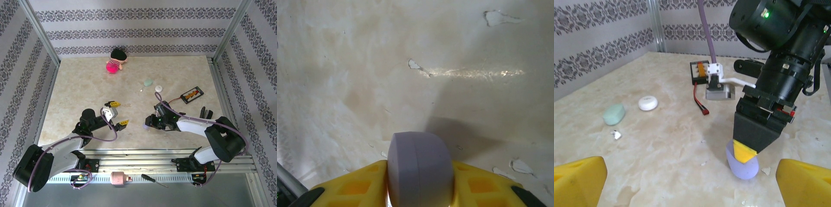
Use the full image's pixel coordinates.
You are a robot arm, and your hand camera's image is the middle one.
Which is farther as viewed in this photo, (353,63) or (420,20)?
(353,63)

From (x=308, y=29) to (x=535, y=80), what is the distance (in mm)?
217

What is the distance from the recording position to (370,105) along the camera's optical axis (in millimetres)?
144

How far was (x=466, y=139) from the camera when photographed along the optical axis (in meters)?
0.097

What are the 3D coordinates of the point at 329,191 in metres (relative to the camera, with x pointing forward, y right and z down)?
(0.061, -0.031, 0.031)

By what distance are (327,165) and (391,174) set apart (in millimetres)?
179

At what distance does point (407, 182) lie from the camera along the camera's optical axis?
71 millimetres

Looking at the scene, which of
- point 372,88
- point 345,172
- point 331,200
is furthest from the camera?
point 345,172

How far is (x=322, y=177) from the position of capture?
0.235 m

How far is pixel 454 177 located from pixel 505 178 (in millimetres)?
21

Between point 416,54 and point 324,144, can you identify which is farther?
point 324,144

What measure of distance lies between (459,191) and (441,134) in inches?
1.86

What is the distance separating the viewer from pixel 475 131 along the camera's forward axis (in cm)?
9.3

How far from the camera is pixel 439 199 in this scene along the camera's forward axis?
0.075 m

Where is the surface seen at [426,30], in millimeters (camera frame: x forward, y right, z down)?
(100, 6, -44)

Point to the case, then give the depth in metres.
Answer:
(420, 166), 0.073 metres

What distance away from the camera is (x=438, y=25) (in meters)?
0.095

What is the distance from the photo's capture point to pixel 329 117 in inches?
7.51
